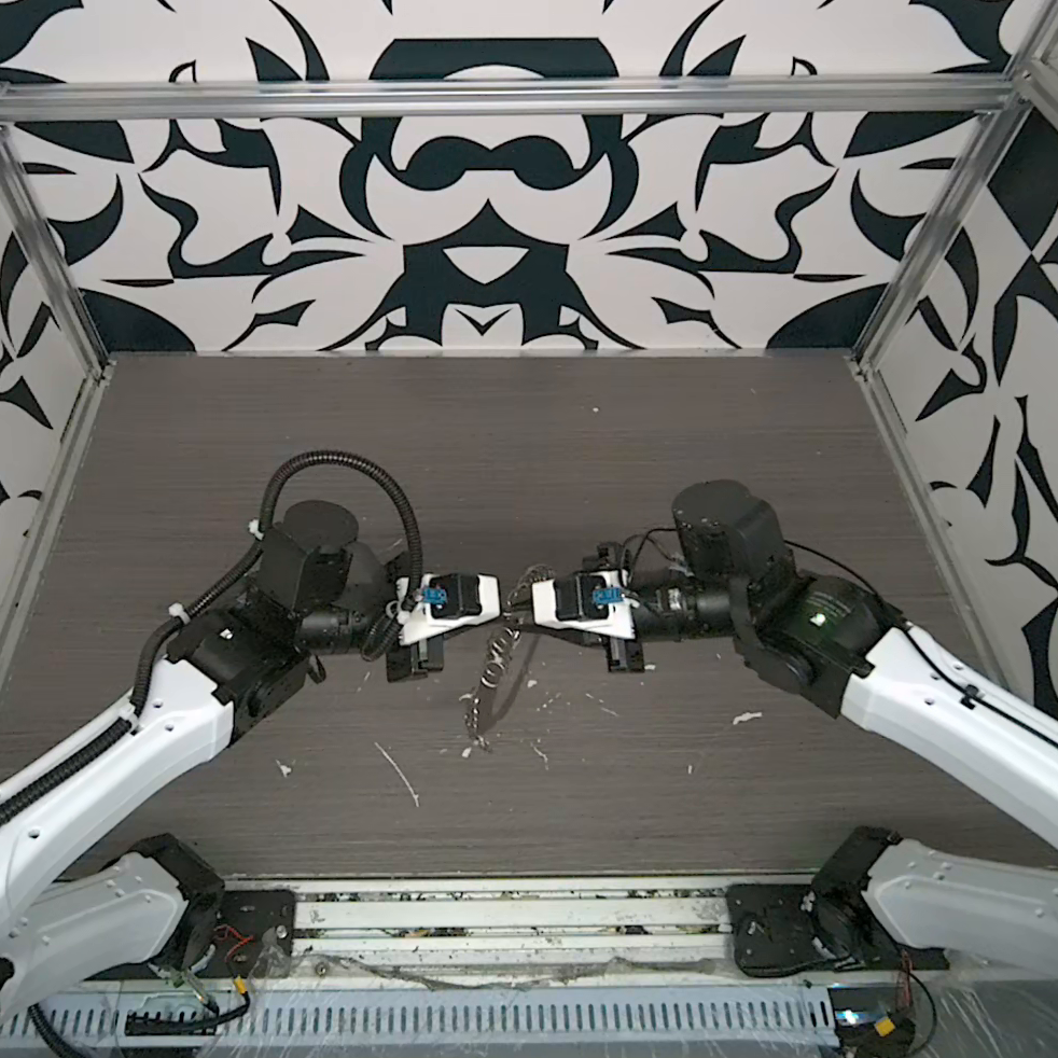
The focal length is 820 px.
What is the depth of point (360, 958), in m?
0.743
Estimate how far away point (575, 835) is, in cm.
81.4
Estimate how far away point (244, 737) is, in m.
0.579
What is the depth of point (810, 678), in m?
0.540
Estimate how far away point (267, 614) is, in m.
0.606
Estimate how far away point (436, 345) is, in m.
1.258
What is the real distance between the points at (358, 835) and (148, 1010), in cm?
23.1
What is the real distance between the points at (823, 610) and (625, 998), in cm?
43.0
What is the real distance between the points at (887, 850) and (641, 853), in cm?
23.1
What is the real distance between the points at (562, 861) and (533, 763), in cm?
9.7
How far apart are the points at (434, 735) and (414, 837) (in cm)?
10.1
